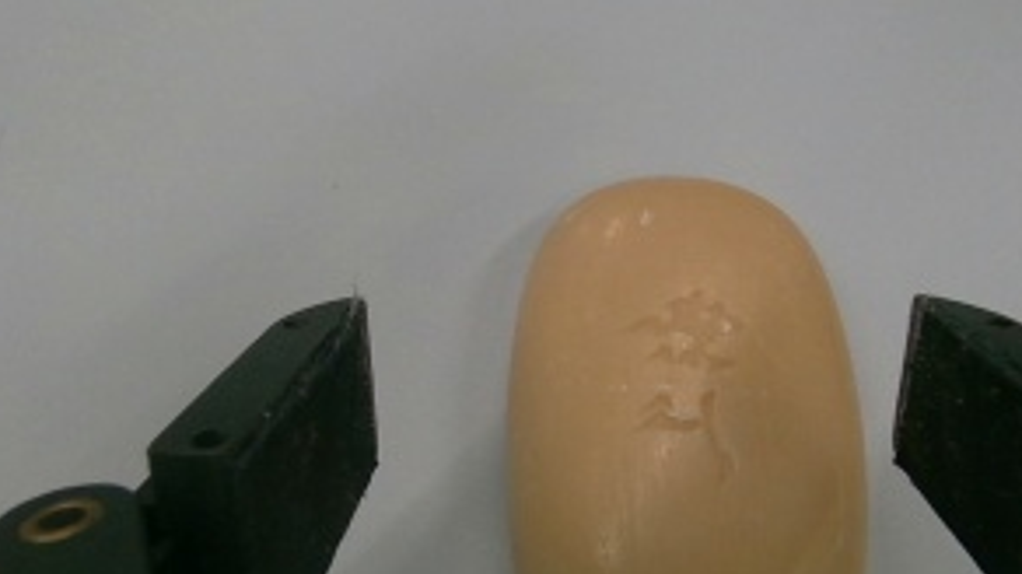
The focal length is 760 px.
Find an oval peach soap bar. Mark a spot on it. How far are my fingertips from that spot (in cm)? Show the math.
Where the fingertips would meet: pixel (621, 352), depth ≈ 11.4 cm
Oval peach soap bar: pixel (687, 467), depth ≈ 11.2 cm
Ahead = object depth - fingertip depth = 11.2 - 11.4 = -0.2 cm
Right of the fingertips ≈ 1.0 cm
Down from the fingertips ≈ 1.7 cm
Distance = √(ahead² + right² + down²) = √((-0.2)² + 1.0² + 1.7²) = 2.0 cm
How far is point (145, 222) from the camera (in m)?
0.163
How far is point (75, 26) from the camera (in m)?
0.190
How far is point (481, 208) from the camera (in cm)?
16.4
